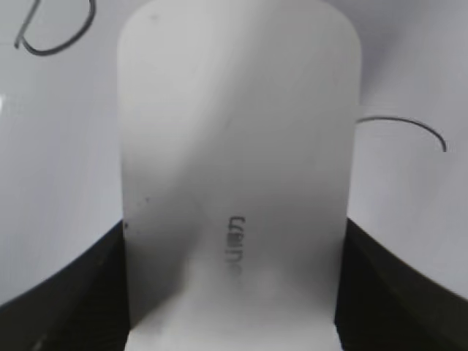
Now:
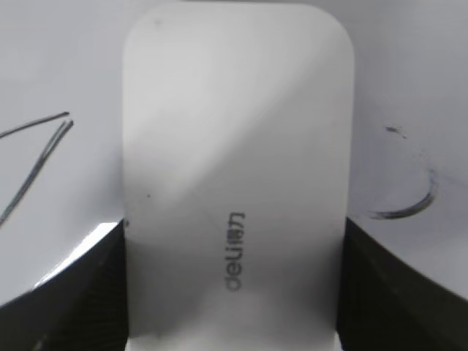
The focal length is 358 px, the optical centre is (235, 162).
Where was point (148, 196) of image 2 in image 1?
moved
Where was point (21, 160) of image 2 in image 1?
out of view
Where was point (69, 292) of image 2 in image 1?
on the gripper
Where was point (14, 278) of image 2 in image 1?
out of view
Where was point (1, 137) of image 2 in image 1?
out of view
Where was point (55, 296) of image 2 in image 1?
on the gripper
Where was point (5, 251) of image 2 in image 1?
out of view
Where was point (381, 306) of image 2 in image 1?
on the gripper
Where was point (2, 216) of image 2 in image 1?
out of view
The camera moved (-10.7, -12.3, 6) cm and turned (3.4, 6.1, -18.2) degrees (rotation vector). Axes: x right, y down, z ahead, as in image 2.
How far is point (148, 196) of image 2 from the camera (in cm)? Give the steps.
In image 1: it moved, so can't triangulate
Estimated depth ≈ 9.9 cm
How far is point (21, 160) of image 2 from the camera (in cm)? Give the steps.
In image 1: out of view, so can't triangulate
Estimated depth ≈ 14.1 cm
